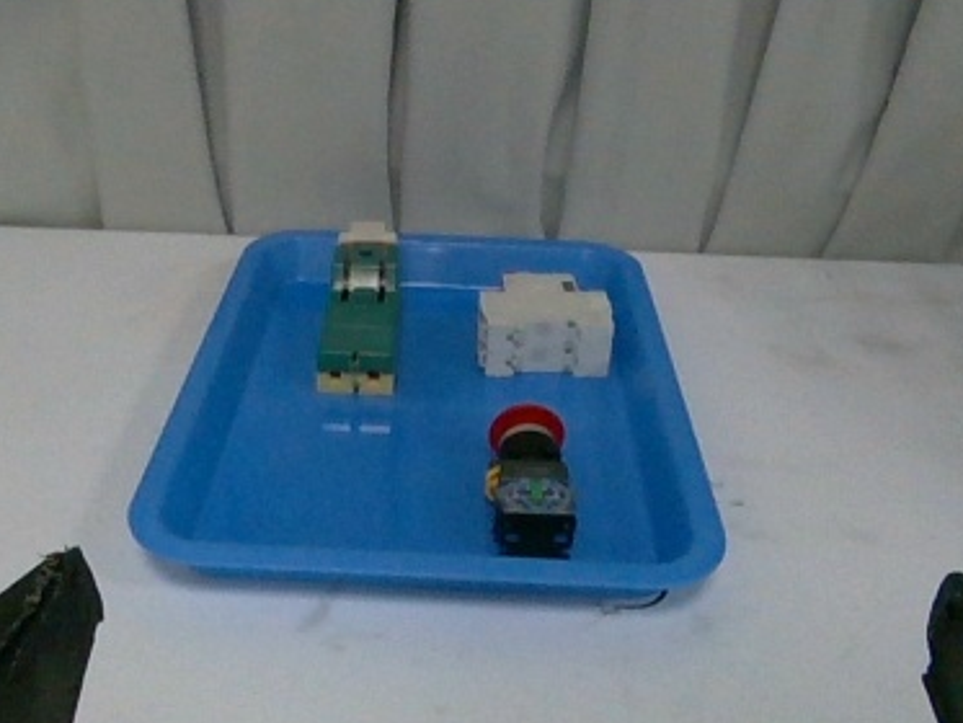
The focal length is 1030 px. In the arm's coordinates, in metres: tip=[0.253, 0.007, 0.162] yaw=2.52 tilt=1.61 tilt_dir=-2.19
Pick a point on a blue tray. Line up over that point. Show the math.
Blue tray: pixel (280, 476)
Where the gripper would land: below the picture
Error right in the picture ≈ -0.067 m
Error up in the picture ≈ 0.357 m
Picture right, in the arm's axes = (cos(yaw), sin(yaw)) = (cos(2.52), sin(2.52)) = (-0.813, 0.582)
Picture up, in the arm's axes = (-sin(yaw), cos(yaw)) = (-0.582, -0.813)
Move = error right × picture right + error up × picture up = -0.067 × (-0.813, 0.582) + 0.357 × (-0.582, -0.813) = (-0.153, -0.329) m
New position = tip + move = (0.253, 0.007) + (-0.153, -0.329) = (0.100, -0.322) m
Distance to move = √((-0.153)² + (-0.329)²) = 0.363 m
Lined up to begin with (within 0.02 m)? 0.363 ≥ 0.02, so no
